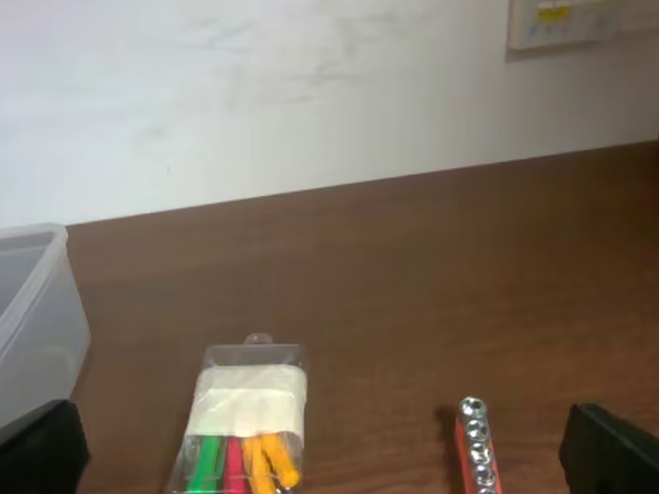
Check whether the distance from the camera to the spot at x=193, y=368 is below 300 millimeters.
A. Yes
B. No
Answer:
B
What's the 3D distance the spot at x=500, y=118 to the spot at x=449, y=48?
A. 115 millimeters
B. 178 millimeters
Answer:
A
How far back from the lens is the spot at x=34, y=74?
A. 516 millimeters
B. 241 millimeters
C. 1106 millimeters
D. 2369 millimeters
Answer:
A
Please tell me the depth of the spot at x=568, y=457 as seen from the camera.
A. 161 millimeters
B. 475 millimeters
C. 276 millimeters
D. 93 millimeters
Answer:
D
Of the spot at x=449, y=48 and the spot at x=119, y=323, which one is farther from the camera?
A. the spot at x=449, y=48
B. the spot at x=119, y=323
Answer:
A
